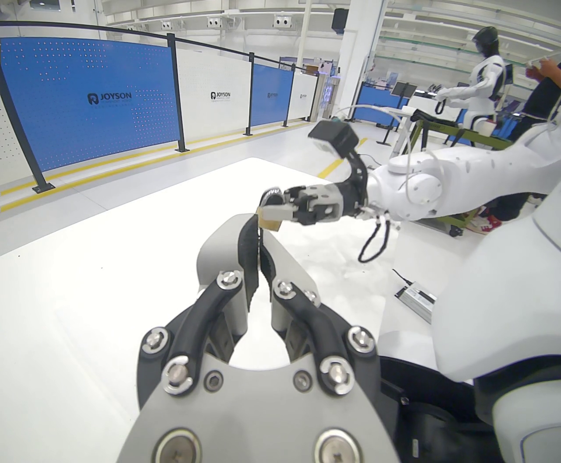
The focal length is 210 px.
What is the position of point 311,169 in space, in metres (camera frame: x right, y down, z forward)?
(0.603, -0.835, 2.723)

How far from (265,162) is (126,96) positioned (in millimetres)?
1913

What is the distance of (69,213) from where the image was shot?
1.368m

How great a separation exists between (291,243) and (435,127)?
172.5 cm

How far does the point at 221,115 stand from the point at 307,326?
3.458 metres

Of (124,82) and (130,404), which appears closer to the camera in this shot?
(130,404)

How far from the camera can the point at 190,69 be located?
227.7 cm

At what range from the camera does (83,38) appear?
139.5 cm

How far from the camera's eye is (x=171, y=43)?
1.990 metres

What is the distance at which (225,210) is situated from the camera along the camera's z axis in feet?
1.743

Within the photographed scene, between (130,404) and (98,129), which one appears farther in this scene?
(98,129)

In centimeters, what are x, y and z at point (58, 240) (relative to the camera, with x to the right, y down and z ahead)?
(-39.6, 1.2, 37.9)

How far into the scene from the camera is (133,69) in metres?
1.794

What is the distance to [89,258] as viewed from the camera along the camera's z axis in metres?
0.356

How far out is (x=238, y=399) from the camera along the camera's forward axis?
58mm

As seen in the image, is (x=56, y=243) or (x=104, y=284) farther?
(x=56, y=243)

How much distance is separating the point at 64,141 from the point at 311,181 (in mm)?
2056

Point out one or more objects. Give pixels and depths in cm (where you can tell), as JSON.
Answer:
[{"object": "lock", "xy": [270, 223]}, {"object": "small grey box", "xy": [416, 297], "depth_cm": 105.2}]
